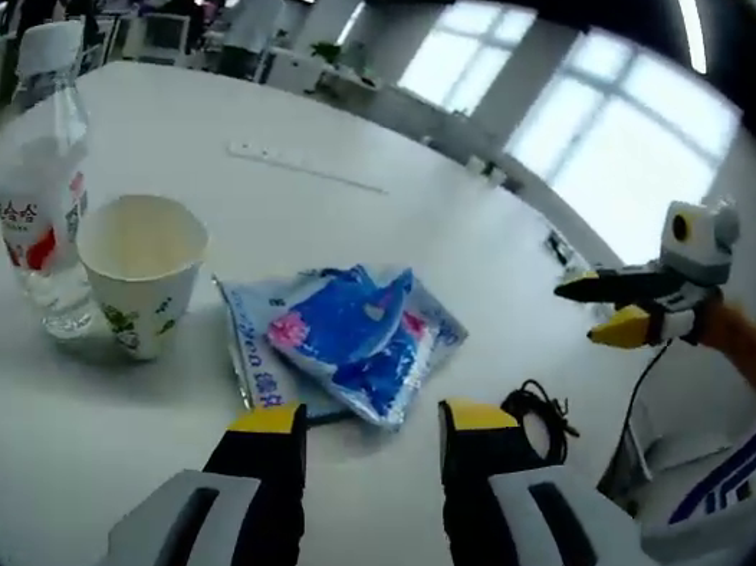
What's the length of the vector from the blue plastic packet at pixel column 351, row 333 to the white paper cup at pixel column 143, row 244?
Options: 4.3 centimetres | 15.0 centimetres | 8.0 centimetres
15.0 centimetres

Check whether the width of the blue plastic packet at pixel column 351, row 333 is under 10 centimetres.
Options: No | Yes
No

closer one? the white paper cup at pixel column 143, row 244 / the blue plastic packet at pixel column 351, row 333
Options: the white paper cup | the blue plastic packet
the white paper cup

